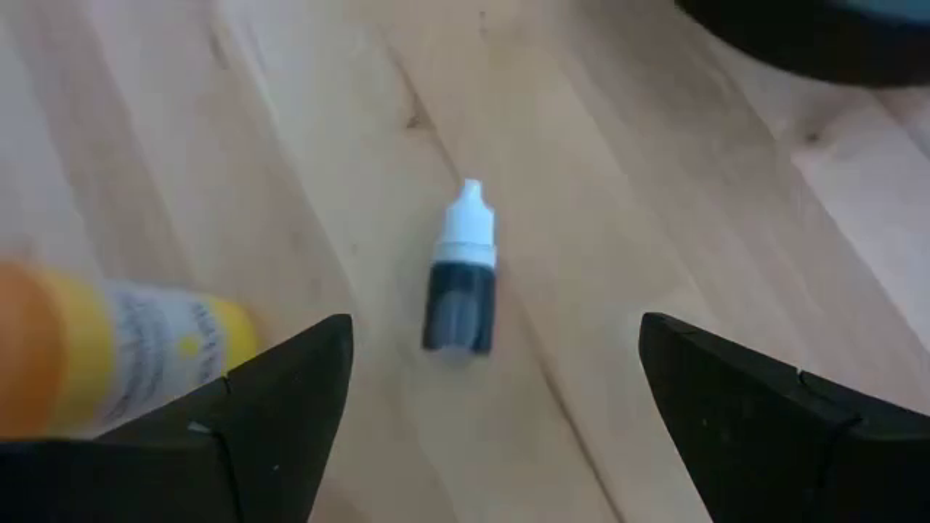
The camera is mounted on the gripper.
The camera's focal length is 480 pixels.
Q: From the white cap @ column 467, row 240 to the small dark food coloring bottle @ column 459, row 297: what is the 3D move in camera-relative left/right, up/down and forward/back?
A: 0.2 centimeters to the left; 1.5 centimeters down; 0.4 centimeters back
Q: If the fingers spread to 3 centimeters, is the small dark food coloring bottle @ column 459, row 297 too wide for them?
1. No
2. Yes
A: 1.
